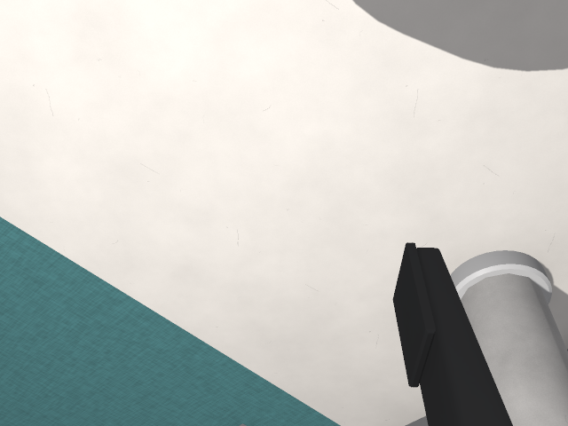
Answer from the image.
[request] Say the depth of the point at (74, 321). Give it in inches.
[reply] About 78.4 inches
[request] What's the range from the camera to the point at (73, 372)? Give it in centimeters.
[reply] About 216.3 centimeters
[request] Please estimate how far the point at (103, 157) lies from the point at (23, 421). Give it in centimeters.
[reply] About 222.3 centimeters
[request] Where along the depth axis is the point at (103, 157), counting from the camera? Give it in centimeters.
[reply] About 49.0 centimeters
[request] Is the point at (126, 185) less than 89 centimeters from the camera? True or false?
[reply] True
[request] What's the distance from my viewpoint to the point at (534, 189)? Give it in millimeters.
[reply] About 510 millimeters
